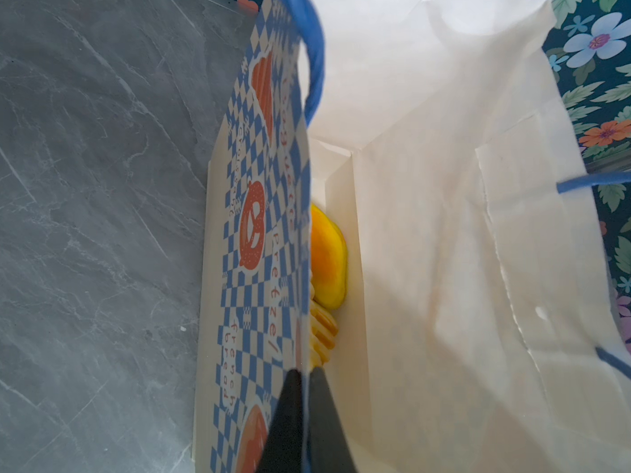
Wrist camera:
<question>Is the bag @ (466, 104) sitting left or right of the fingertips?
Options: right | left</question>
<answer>right</answer>
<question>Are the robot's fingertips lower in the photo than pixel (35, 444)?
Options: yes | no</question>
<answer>no</answer>
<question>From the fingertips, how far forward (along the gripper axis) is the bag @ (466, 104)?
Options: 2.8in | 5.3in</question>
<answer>5.3in</answer>
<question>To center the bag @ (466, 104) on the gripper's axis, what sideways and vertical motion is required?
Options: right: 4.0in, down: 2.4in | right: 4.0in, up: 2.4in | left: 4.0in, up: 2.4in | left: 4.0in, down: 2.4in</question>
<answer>right: 4.0in, up: 2.4in</answer>
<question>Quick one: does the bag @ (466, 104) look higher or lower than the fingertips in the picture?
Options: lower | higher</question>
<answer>higher</answer>
